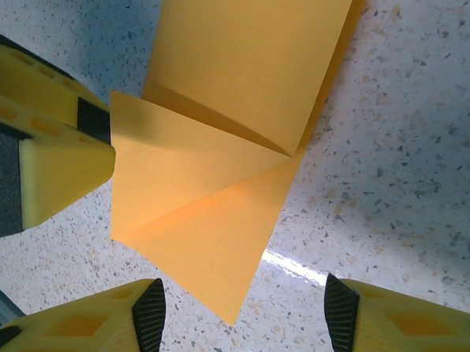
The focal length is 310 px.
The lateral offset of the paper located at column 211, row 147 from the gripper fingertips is 0.015 m to the left.
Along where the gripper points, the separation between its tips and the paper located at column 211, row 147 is 0.064 m.
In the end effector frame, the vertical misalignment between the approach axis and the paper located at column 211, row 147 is 0.023 m up.
